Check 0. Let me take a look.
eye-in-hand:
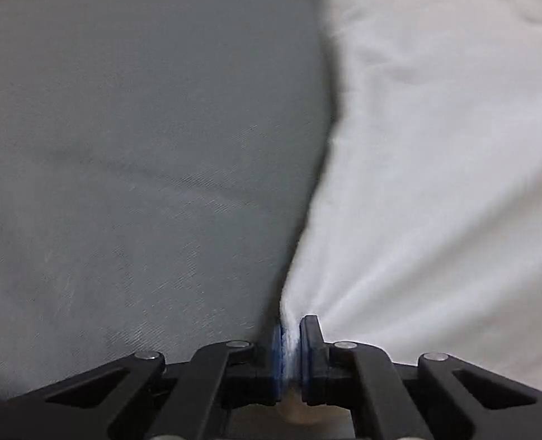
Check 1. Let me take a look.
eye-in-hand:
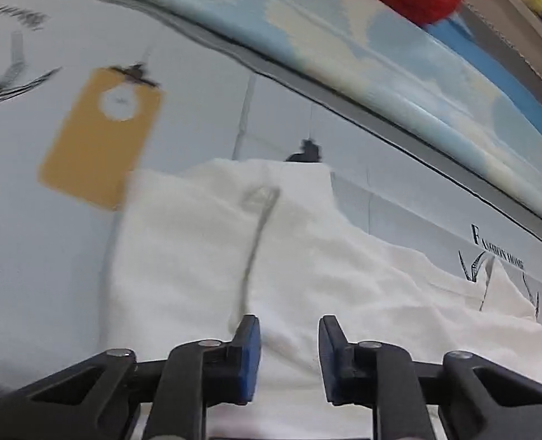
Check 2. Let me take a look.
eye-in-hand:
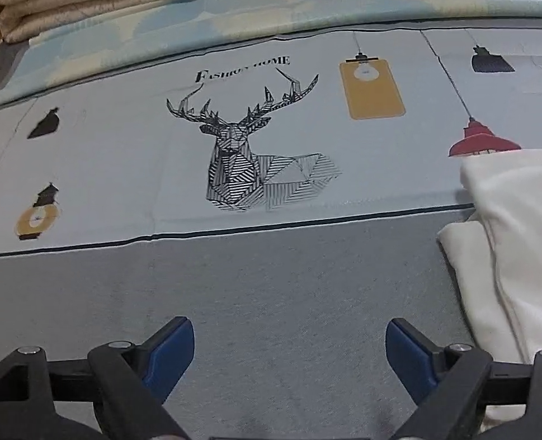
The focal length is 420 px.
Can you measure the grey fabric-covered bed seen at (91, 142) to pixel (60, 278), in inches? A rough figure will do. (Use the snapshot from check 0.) 3
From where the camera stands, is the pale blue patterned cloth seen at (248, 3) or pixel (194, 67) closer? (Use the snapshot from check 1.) pixel (194, 67)
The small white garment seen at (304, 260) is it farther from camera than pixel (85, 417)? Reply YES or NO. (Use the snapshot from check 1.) YES
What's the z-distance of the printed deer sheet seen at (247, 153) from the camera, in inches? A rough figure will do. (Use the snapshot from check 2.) 16
